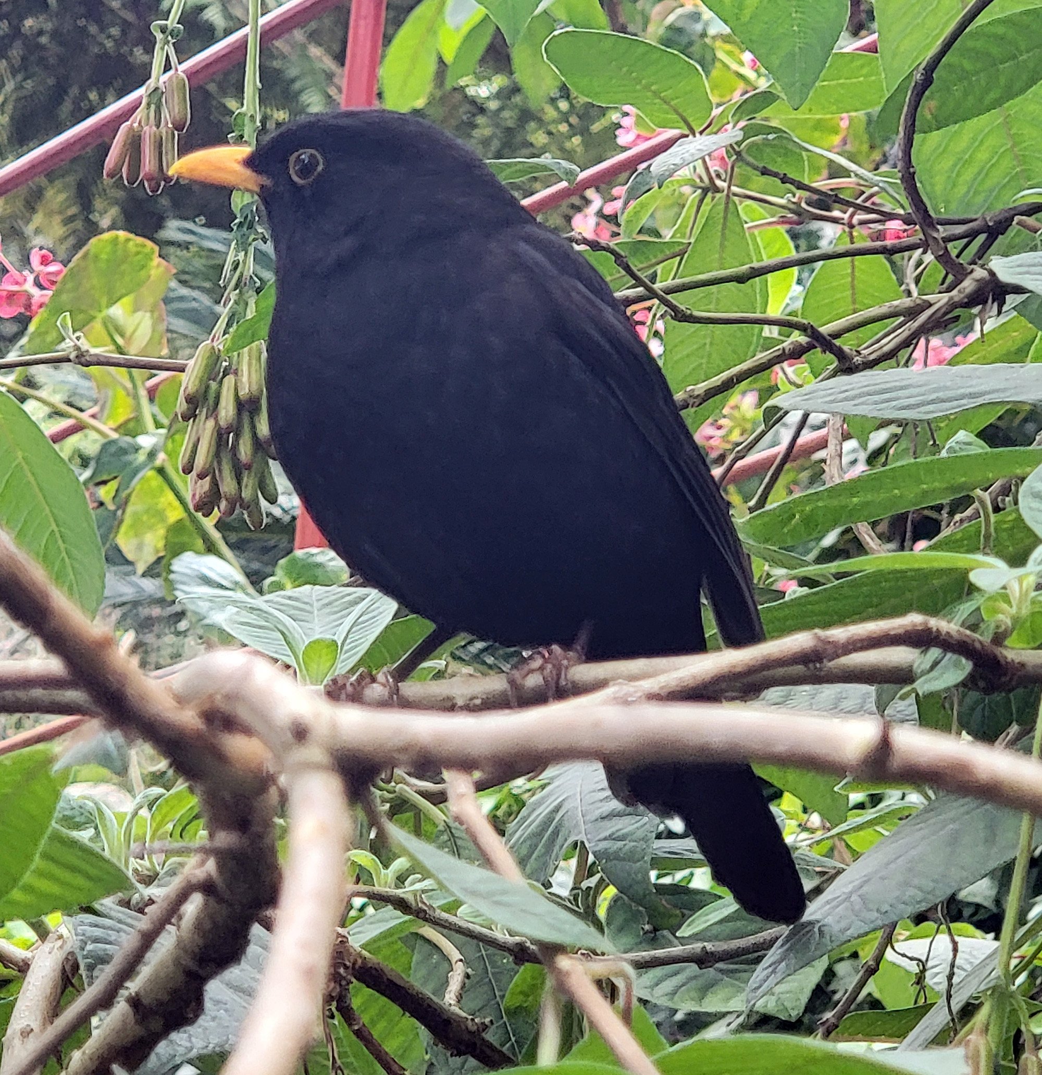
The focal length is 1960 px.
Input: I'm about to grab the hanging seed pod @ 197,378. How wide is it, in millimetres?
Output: Roughly 7 millimetres
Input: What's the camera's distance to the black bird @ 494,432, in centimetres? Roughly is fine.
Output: Roughly 53 centimetres
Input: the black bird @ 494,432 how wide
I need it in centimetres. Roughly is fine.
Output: Roughly 10 centimetres
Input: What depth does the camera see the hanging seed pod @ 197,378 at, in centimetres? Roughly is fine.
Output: Roughly 52 centimetres
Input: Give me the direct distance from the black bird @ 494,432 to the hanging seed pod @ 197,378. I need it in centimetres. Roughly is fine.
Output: Roughly 8 centimetres
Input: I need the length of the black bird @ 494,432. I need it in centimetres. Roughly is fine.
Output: Roughly 26 centimetres
